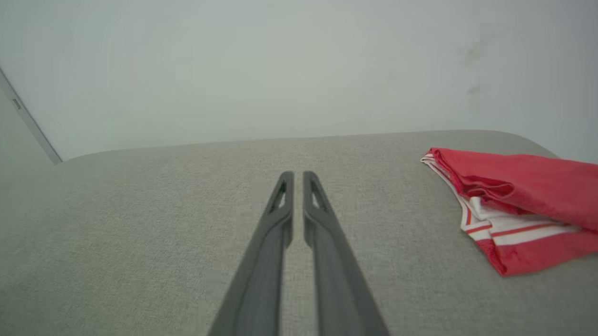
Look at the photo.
I want to know how far the garment at (520, 196) is from the camera.
189 millimeters
What is the range offset of the point at (77, 79) behind the point at (472, 108)?
111 millimeters
How do the point at (529, 23) and the point at (93, 130) compare, which is closer to the camera?
The point at (529, 23)
Find the depth of the point at (257, 58).
607 millimeters
Range to the point at (69, 295)?
228 millimeters
Please tell me the depth of the point at (472, 244) as seen from the camera.
223 millimeters
